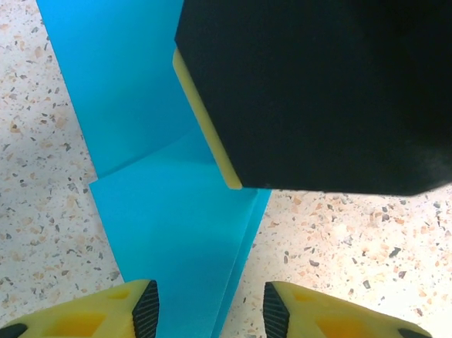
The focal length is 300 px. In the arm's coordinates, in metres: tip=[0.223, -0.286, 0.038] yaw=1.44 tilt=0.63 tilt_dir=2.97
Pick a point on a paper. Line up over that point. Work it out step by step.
Paper: pixel (177, 223)
Going straight down, the gripper lands at: (209, 278)
Error right in the picture ≈ -0.013 m
Error up in the picture ≈ 0.022 m
Picture right, in the arm's axes = (cos(yaw), sin(yaw)) = (cos(1.44), sin(1.44)) = (0.130, 0.991)
Picture up, in the arm's axes = (-sin(yaw), cos(yaw)) = (-0.991, 0.130)
Move = error right × picture right + error up × picture up = -0.013 × (0.130, 0.991) + 0.022 × (-0.991, 0.130) = (-0.023, -0.010) m
New position = tip + move = (0.223, -0.286) + (-0.023, -0.010) = (0.200, -0.296) m
Distance to move = √((-0.023)² + (-0.010)²) = 0.025 m
Lined up to begin with (within 0.02 m)? 0.025 ≥ 0.02, so no
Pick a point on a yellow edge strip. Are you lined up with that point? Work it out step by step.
Yellow edge strip: pixel (206, 123)
Going straight down, the gripper lands at: (209, 278)
Error right in the picture ≈ -0.002 m
Error up in the picture ≈ 0.043 m
Picture right, in the arm's axes = (cos(yaw), sin(yaw)) = (cos(1.44), sin(1.44)) = (0.130, 0.991)
Picture up, in the arm's axes = (-sin(yaw), cos(yaw)) = (-0.991, 0.130)
Move = error right × picture right + error up × picture up = -0.002 × (0.130, 0.991) + 0.043 × (-0.991, 0.130) = (-0.043, 0.004) m
New position = tip + move = (0.223, -0.286) + (-0.043, 0.004) = (0.180, -0.282) m
Distance to move = √((-0.043)² + 0.004²) = 0.043 m
Lined up (within 0.02 m)? 0.043 ≥ 0.02, so no
